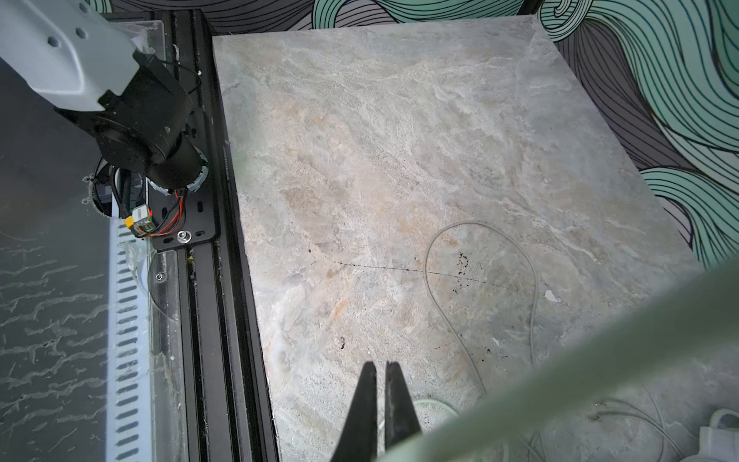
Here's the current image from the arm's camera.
I wonder if the point at (x=398, y=25) is further away from the camera than the point at (x=256, y=285). Return a boolean.
=> True
Please tell me the depth of the point at (x=271, y=269) as seen from the camera.
=> Around 13.3 inches.
How far does the camera sit from the point at (x=368, y=277)?
=> Around 13.9 inches.
